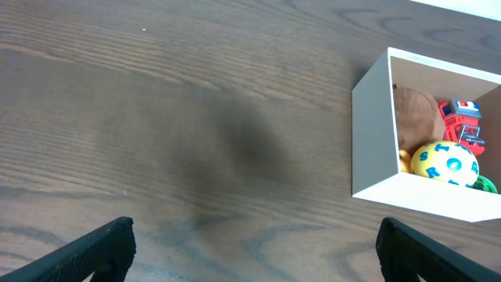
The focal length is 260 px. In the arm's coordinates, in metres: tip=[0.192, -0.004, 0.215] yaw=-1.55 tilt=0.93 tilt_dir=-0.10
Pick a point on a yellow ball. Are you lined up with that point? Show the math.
Yellow ball: at (444, 161)
Spot straight below the gripper: (219, 255)
Gap right in the image ≈ 0.237 m
Gap up in the image ≈ 0.095 m
Image right, in the arm's axes = (cos(yaw), sin(yaw)) = (cos(-1.55), sin(-1.55)) = (0.021, -1.000)
Image up, in the arm's axes = (-sin(yaw), cos(yaw)) = (1.000, 0.021)
Move = gap right · image right + gap up · image up = 0.237 · (0.021, -1.000) + 0.095 · (1.000, 0.021) = (0.100, -0.235) m
New position = tip + move = (0.192, -0.004) + (0.100, -0.235) = (0.292, -0.239) m
Distance to move = √(0.100² + (-0.235)²) = 0.255 m
Lined up (within 0.02 m)? 0.255 ≥ 0.02, so no
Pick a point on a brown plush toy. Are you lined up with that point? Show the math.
Brown plush toy: at (419, 122)
Spot straight below the gripper: (219, 255)
Gap right in the image ≈ 0.237 m
Gap up in the image ≈ 0.154 m
Image right, in the arm's axes = (cos(yaw), sin(yaw)) = (cos(-1.55), sin(-1.55)) = (0.021, -1.000)
Image up, in the arm's axes = (-sin(yaw), cos(yaw)) = (1.000, 0.021)
Move = gap right · image right + gap up · image up = 0.237 · (0.021, -1.000) + 0.154 · (1.000, 0.021) = (0.159, -0.234) m
New position = tip + move = (0.192, -0.004) + (0.159, -0.234) = (0.351, -0.238) m
Distance to move = √(0.159² + (-0.234)²) = 0.283 m
Lined up (within 0.02 m)? 0.283 ≥ 0.02, so no
